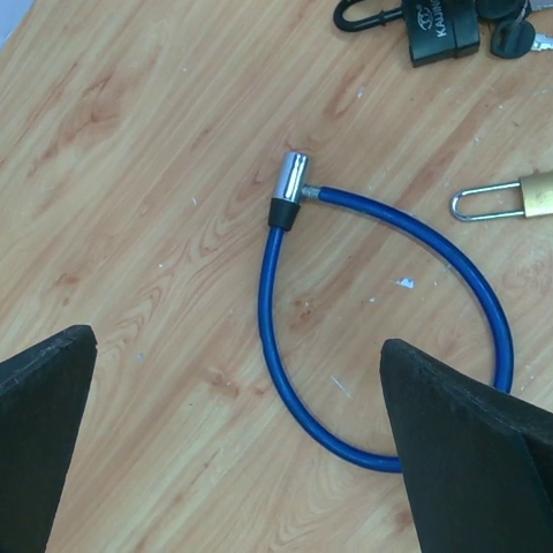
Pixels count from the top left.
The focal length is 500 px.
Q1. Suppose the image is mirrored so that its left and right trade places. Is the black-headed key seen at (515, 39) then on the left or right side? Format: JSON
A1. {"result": "left"}

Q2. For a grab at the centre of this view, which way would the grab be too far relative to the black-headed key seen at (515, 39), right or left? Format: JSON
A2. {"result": "left"}

